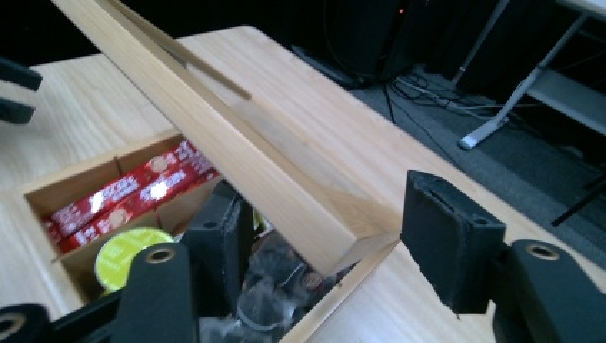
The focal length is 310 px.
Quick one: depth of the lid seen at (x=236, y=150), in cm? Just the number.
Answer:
8.3
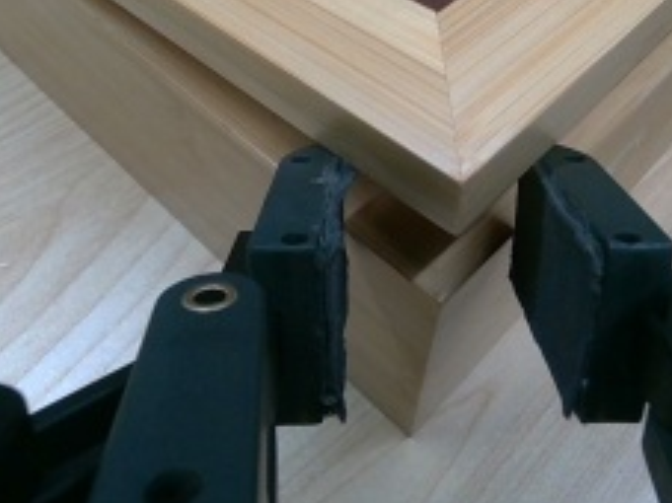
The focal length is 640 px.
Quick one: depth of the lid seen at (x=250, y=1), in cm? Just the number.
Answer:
9.8
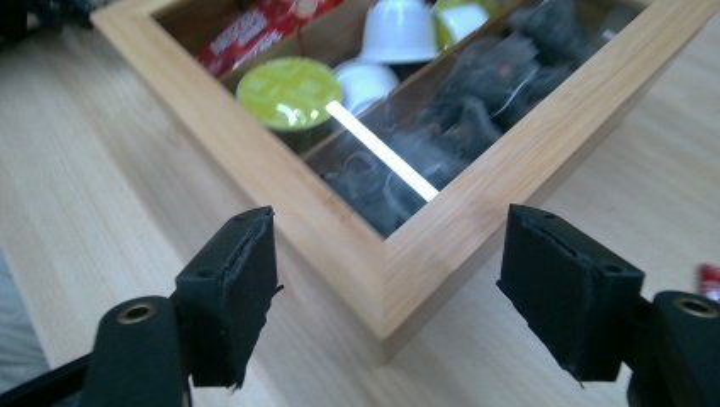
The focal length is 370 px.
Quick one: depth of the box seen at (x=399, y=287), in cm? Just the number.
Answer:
11.9
